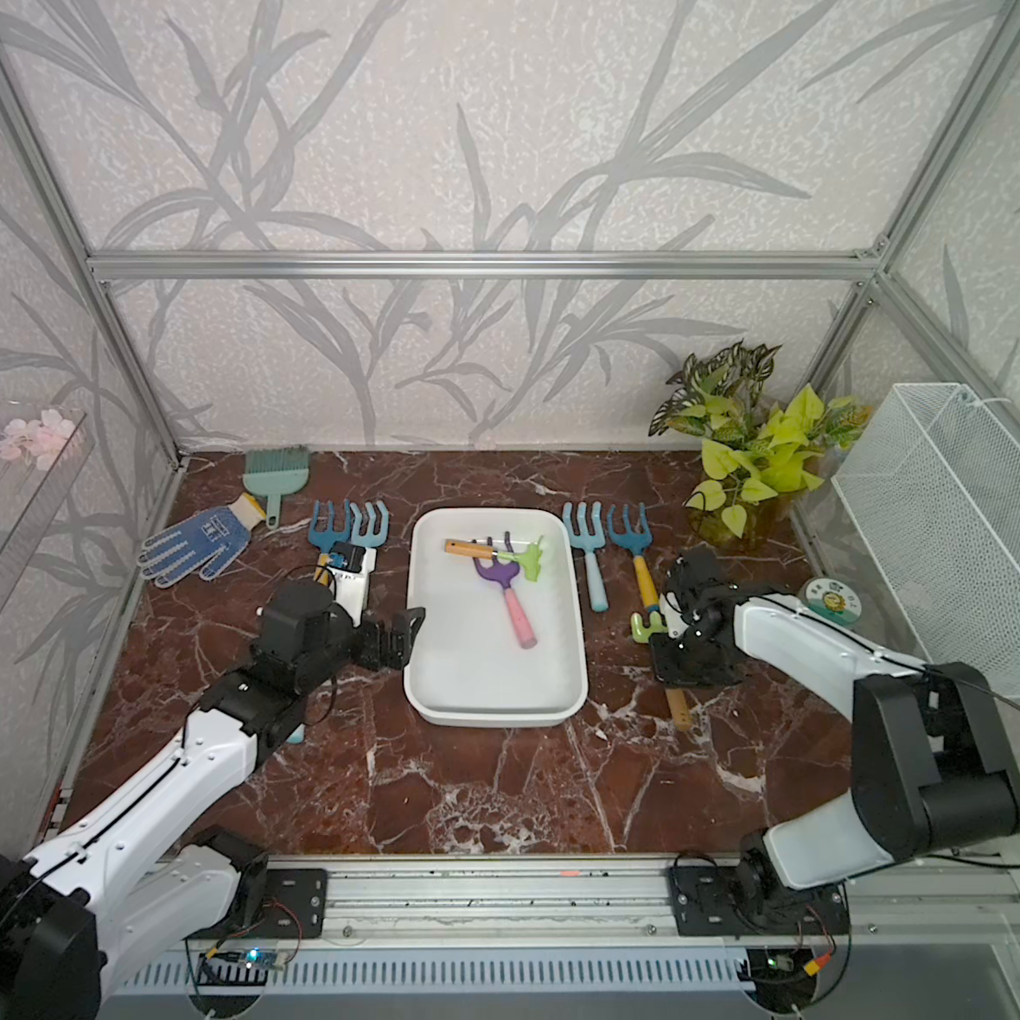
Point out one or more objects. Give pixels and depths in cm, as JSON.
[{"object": "white wire mesh basket", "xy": [1017, 602], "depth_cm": 61.4}, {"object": "potted green plant", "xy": [758, 453], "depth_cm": 90.8}, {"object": "blue dotted work glove", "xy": [208, 537], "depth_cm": 109.7}, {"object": "pink artificial flowers", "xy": [39, 440], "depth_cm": 78.2}]
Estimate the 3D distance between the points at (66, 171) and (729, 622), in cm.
101.6
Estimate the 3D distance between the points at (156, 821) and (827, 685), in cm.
55.0
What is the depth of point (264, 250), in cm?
95.9
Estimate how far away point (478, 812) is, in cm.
81.9
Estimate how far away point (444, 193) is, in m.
0.903
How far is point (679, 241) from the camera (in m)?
0.963
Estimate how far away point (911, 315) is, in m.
0.887
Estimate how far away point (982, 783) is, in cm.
45.3
